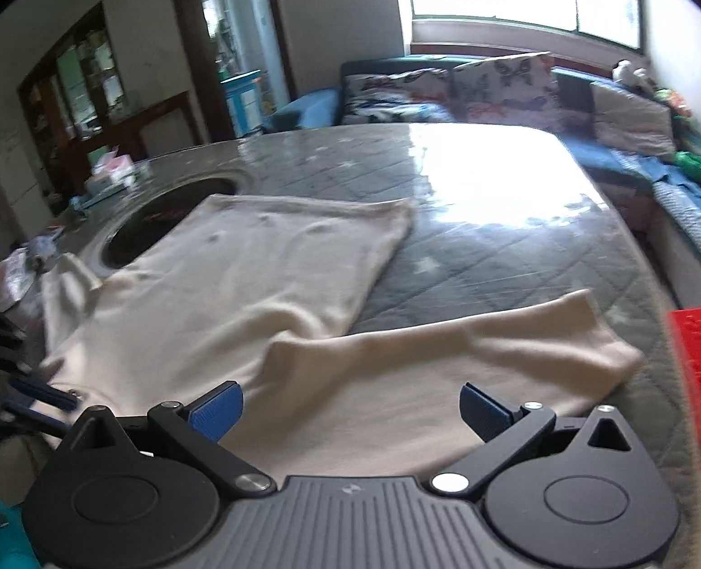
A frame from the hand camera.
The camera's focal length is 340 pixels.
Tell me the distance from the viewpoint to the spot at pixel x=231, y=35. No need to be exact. 313cm.
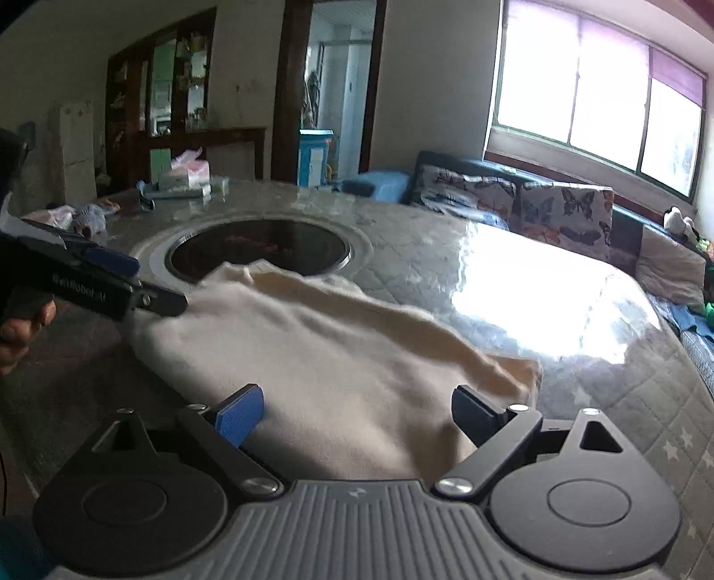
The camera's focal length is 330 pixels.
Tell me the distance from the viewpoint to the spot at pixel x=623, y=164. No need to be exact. 191cm.
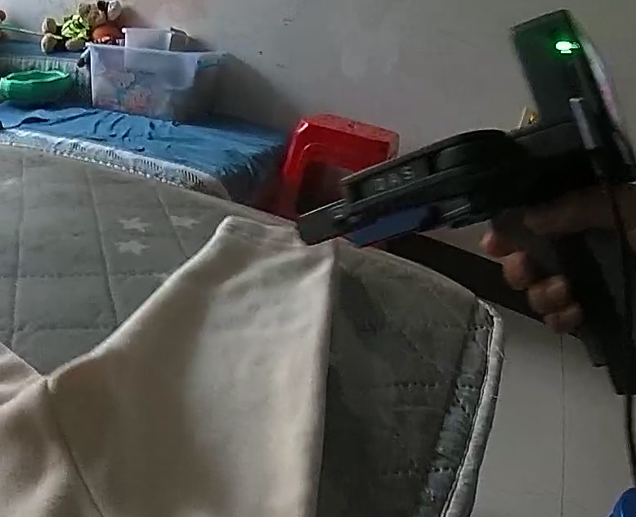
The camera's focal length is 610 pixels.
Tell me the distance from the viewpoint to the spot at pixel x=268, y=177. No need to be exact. 177cm.
